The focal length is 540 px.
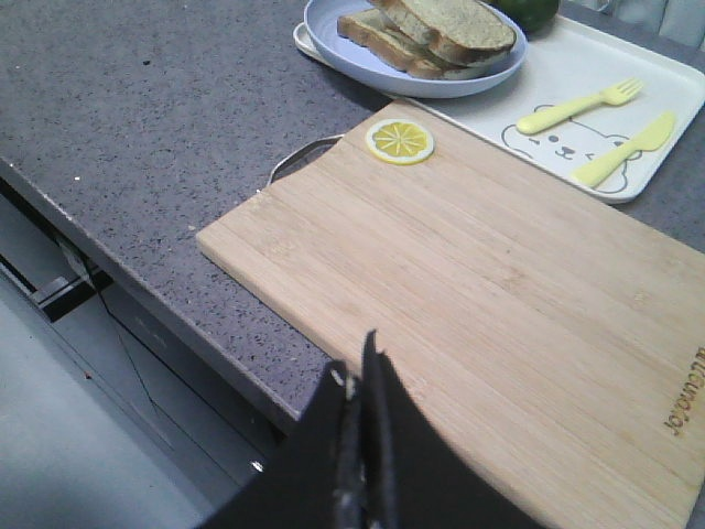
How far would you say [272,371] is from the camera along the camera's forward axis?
1.085 feet

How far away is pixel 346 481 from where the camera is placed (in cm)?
7.4

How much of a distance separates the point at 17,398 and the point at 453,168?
3.815ft

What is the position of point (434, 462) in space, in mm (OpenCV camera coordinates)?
(12, 29, 75)

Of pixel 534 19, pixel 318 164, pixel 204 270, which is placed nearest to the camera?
pixel 204 270

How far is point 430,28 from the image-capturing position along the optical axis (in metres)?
0.487

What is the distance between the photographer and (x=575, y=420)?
1.000 ft

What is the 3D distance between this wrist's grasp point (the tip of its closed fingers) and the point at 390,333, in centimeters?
22.1

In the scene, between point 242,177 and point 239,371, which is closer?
point 239,371

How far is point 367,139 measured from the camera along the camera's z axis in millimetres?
455

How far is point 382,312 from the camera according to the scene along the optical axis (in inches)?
13.59

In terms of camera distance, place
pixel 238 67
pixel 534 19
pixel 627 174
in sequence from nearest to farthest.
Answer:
pixel 627 174
pixel 238 67
pixel 534 19

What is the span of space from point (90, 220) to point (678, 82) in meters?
0.586

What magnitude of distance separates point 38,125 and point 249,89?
0.186m

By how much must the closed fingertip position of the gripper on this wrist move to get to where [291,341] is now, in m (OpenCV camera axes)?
(-0.040, 0.025, 0.229)

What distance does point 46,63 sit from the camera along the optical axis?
20.89 inches

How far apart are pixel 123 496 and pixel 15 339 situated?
1.557 feet

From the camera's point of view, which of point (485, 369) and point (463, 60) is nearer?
point (485, 369)

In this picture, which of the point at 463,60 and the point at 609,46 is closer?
the point at 463,60

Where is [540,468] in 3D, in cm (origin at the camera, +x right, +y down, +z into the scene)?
(10.0, 11.3, 28.6)

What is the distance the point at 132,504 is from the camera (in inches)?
41.69

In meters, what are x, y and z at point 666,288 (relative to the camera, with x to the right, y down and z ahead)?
(0.216, 0.025, 0.372)

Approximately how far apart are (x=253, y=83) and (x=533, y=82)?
0.284 metres

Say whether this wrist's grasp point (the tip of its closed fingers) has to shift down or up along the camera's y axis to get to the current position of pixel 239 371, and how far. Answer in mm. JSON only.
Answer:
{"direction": "down", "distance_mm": 42}

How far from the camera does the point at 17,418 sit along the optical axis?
1.159 m

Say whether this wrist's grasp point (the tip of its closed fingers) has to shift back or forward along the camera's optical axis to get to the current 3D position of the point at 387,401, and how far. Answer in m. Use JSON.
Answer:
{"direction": "back", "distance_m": 0.024}

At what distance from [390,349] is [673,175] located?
32.8 cm
